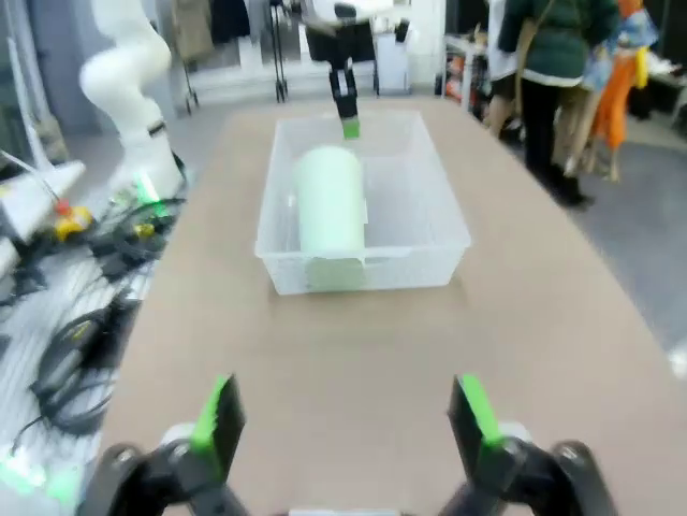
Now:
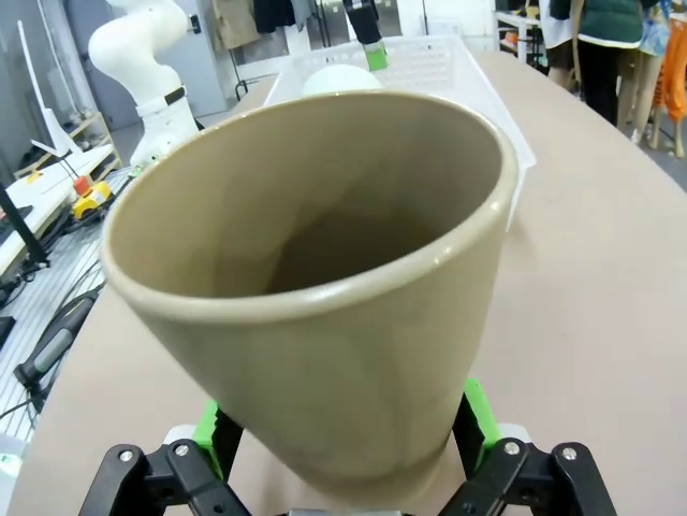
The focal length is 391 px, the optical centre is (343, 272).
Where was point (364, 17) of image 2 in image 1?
[348, 100]
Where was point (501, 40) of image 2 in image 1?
[448, 62]
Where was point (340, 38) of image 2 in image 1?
[292, 51]
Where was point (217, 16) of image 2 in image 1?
[175, 25]
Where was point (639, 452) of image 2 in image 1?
[534, 431]
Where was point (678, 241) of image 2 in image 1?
[577, 290]
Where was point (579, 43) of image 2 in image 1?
[522, 80]
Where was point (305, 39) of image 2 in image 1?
[257, 50]
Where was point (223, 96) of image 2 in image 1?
[173, 104]
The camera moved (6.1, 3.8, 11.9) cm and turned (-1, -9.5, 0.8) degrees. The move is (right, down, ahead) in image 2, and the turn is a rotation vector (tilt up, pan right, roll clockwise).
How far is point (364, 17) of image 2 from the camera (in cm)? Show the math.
In image 1: (348, 100)
Lens distortion: too large to triangulate
Estimated depth ≈ 34.8 cm
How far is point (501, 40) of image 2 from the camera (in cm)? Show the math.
In image 1: (448, 62)
Lens distortion: too large to triangulate
Estimated depth ≈ 261.6 cm
